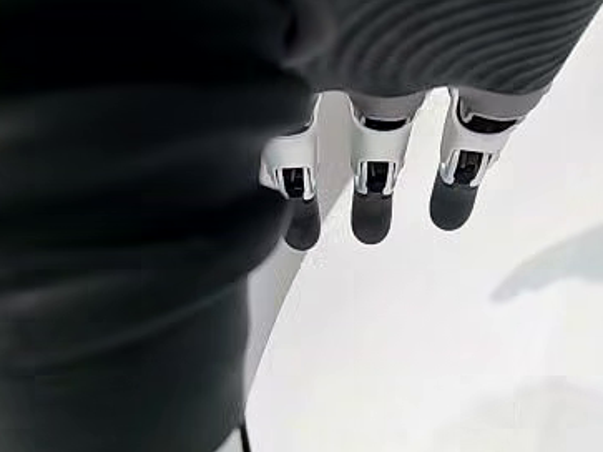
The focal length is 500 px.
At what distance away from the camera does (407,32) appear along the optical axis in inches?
2.66

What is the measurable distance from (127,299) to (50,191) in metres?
0.013

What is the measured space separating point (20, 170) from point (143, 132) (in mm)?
11

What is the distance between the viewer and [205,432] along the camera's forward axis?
0.219ft

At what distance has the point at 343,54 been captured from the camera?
0.232 feet

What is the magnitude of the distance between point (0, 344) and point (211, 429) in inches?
1.09

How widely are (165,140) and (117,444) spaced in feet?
0.124

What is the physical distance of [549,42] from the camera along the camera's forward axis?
7.3 centimetres

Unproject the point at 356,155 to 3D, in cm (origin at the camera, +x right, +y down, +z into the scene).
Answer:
(1.6, -2.0, 14.3)

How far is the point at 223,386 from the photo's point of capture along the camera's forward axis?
0.067 metres

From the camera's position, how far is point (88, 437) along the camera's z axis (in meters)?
0.060

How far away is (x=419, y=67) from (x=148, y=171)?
4.4 cm

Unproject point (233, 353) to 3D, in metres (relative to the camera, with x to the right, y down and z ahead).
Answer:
(-0.009, 0.017, 0.067)

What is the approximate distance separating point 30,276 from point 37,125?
0.052 ft

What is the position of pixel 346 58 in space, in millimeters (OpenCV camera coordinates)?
(6, -23, 72)

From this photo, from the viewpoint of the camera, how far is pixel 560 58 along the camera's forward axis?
8.0cm

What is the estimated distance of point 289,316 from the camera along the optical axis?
53.7 cm

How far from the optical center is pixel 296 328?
1.674 ft
